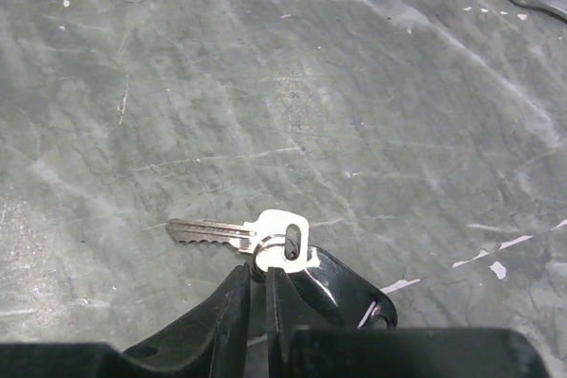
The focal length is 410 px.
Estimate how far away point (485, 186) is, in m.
0.180
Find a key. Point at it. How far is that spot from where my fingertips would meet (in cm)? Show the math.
Where the fingertips would meet: pixel (259, 277), depth ≈ 14.9 cm
Key: pixel (266, 231), depth ≈ 15.6 cm
Ahead = object depth - fingertip depth = 15.6 - 14.9 = 0.7 cm
Right of the fingertips ≈ 0.2 cm
Down from the fingertips ≈ -1.6 cm
Distance = √(ahead² + right² + down²) = √(0.7² + 0.2² + (-1.6)²) = 1.8 cm
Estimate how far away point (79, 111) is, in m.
0.156
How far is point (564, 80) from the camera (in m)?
0.198
